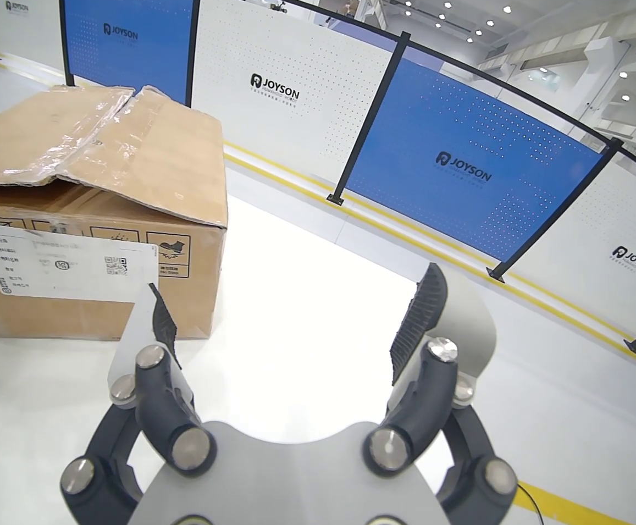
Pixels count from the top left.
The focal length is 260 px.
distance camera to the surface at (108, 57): 80.5 inches.
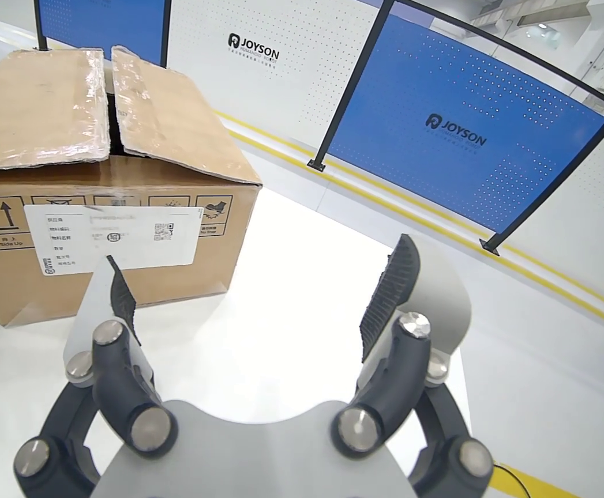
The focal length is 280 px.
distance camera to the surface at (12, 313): 8.8 inches.
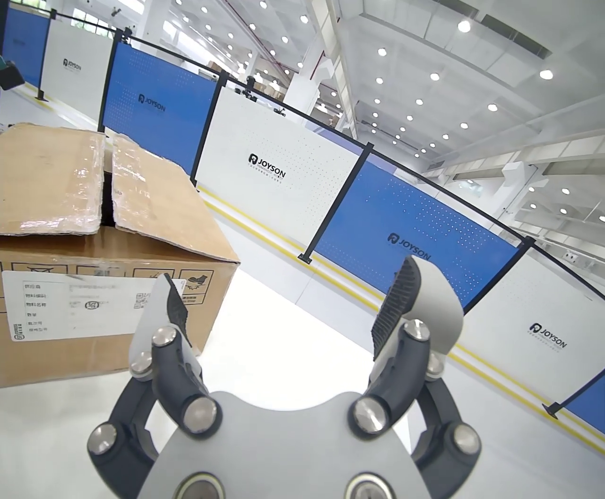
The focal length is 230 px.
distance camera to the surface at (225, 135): 88.2 inches.
